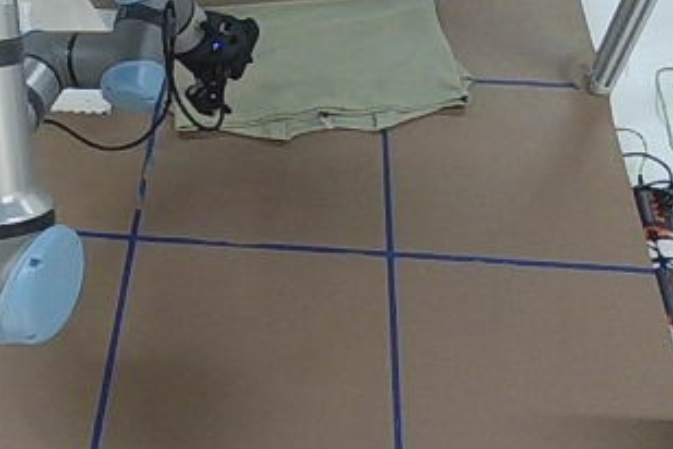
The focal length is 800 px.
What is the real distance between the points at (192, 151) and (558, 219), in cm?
60.2
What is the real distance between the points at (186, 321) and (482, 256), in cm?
46.5
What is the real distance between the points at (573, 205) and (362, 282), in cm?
38.3
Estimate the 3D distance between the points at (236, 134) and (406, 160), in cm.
29.1
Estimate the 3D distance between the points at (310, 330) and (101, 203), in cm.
40.2
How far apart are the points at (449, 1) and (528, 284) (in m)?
0.67
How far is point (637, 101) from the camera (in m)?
1.58
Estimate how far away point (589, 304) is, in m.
1.19
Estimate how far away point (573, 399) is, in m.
1.09
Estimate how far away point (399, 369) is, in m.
1.12
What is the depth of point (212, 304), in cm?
118.2
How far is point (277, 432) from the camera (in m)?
1.06
